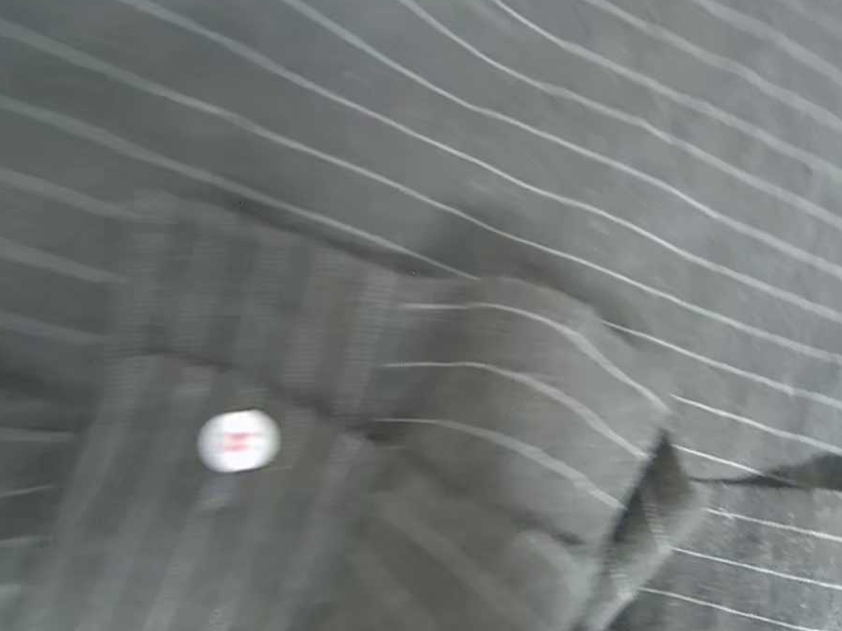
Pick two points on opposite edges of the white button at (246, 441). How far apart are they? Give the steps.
True size ≈ 1.7 cm
Edges: (198, 441), (277, 441)
Apparent size = 277 − 198 = 79 px
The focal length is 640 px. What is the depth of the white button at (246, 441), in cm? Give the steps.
Distance from the camera = focal length × true size / apparent size = 640 × 1.7 / 79 = 13.8 cm
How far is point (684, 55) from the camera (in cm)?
15.9
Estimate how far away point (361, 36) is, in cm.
14.0
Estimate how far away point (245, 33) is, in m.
0.135
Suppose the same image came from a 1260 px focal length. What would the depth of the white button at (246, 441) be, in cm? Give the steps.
Distance from the camera = focal length × true size / apparent size = 1260 × 1.7 / 79 = 27.1 cm
